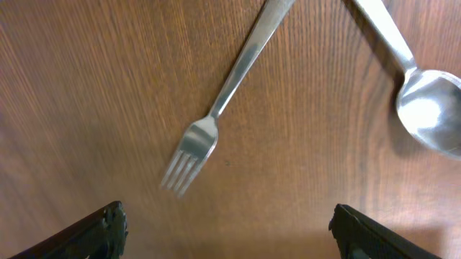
Operator: If the gripper were directly over the spoon @ (428, 103) but should be over the fork @ (197, 143), which way should it shift to correct the error, right or left?
Robot: Left
Operator: Counting pixel rows from the top of the image, which of the spoon @ (428, 103) or the fork @ (197, 143) has the lower row index?
Robot: The spoon
Operator: So that the arms' paths don't cross, which object should the right-hand arm in the image handle, the fork @ (197, 143) or the spoon @ (428, 103)?
Robot: The spoon
